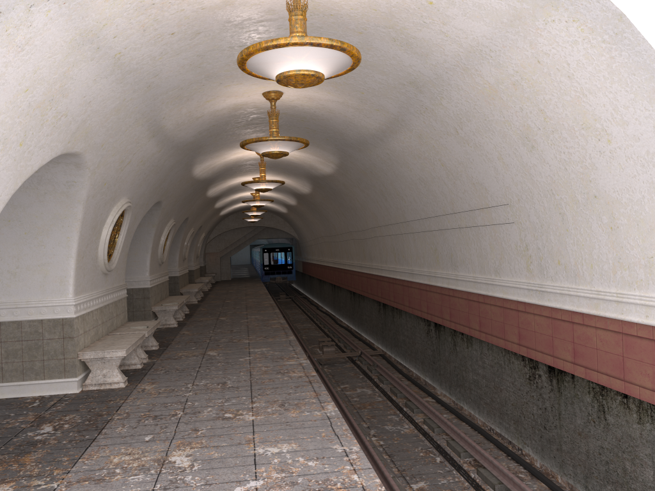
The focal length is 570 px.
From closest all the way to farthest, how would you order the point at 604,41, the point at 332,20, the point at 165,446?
the point at 604,41, the point at 165,446, the point at 332,20

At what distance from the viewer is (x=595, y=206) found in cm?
527

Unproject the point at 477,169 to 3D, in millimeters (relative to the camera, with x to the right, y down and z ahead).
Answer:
(1901, -969, 7190)

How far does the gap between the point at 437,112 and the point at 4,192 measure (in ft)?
15.5

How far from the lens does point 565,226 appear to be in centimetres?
586

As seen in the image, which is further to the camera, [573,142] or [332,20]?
[332,20]

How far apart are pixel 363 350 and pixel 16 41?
36.5ft

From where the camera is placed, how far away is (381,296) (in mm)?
14268

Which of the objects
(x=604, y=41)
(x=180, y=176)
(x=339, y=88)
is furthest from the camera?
(x=180, y=176)

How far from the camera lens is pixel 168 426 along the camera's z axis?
5.73m

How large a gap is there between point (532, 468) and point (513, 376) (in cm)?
125

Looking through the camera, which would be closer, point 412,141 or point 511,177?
point 511,177

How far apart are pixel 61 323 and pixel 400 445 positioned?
4.93m

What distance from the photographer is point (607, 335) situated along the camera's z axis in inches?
212

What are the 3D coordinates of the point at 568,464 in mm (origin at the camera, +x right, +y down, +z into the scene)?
(2688, 2446, 6332)

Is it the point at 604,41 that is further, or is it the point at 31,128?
the point at 31,128

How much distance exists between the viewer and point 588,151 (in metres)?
5.04

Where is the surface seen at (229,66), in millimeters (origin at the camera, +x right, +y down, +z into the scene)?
(-1155, -2124, 6715)

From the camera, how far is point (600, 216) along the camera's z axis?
5.24 m

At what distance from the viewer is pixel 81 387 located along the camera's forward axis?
7525mm

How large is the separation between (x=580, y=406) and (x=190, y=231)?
1652 centimetres

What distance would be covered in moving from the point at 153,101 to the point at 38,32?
9.28ft

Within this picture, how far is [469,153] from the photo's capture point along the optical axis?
7104 millimetres
